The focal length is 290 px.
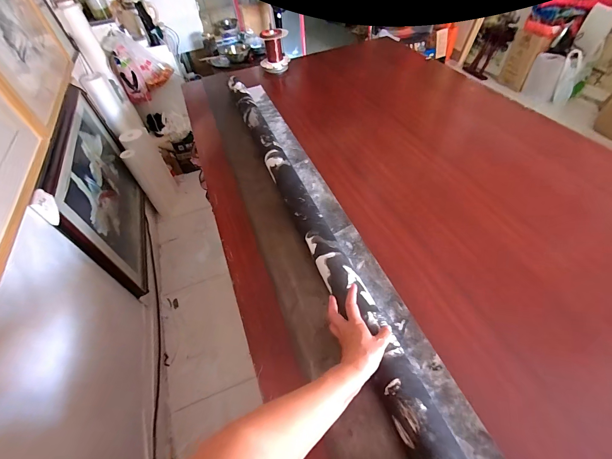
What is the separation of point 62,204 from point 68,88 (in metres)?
0.727

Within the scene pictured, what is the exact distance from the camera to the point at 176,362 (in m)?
1.419

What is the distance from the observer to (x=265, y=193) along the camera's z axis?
0.907m

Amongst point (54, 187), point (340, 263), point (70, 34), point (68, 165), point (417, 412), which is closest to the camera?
point (417, 412)

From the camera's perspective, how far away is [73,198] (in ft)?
3.652

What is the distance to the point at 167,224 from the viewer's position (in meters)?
2.038

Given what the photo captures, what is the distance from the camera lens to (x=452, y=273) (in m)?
0.669

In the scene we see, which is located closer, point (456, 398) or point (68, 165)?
point (456, 398)

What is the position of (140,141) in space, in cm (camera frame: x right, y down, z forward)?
(-103.7, -55.4, 179.2)

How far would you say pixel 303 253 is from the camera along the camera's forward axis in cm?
73.7

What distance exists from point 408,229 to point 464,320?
0.856ft

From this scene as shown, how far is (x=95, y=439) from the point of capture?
2.779 ft

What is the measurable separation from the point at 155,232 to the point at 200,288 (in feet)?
1.596

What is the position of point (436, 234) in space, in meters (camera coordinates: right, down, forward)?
(0.346, 0.013, 0.758)

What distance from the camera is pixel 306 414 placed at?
37.4 cm

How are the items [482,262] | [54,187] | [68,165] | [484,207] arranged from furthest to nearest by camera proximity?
[68,165] → [54,187] → [484,207] → [482,262]

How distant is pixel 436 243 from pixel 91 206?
1352 mm

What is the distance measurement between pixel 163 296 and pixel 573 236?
1772 millimetres

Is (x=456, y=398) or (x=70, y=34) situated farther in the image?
(x=70, y=34)

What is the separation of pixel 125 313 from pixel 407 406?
44.99 inches

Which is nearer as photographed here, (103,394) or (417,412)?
(417,412)

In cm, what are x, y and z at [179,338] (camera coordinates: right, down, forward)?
(-65.6, 56.7, 148.4)

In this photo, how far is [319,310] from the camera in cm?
62.8
